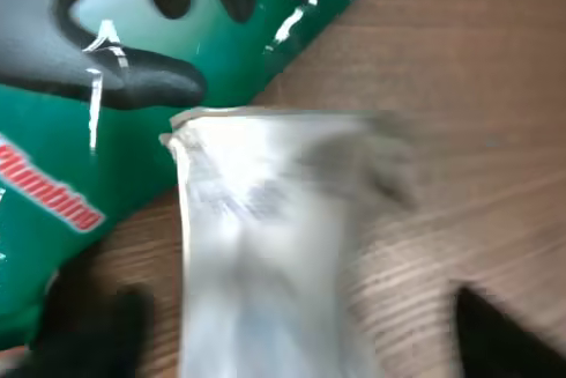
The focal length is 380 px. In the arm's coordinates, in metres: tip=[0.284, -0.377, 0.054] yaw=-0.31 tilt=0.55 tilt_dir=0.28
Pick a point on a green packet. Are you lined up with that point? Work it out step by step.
Green packet: at (84, 47)
Spot straight below the gripper: (229, 232)
Error right in the picture: about -0.045 m
Error up in the picture: about 0.065 m
Picture right, in the arm's axes = (cos(yaw), sin(yaw)) = (cos(-0.31), sin(-0.31)) = (0.952, -0.305)
Picture up, in the arm's axes = (-sin(yaw), cos(yaw)) = (0.305, 0.952)
Move = error right * picture right + error up * picture up = -0.045 * (0.952, -0.305) + 0.065 * (0.305, 0.952) = (-0.023, 0.076) m
New position = tip + move = (0.284, -0.377) + (-0.023, 0.076) = (0.261, -0.301) m
Distance to move = sqrt((-0.023)^2 + 0.076^2) = 0.079 m
Lined up (within 0.02 m)? 0.079 >= 0.02, so no
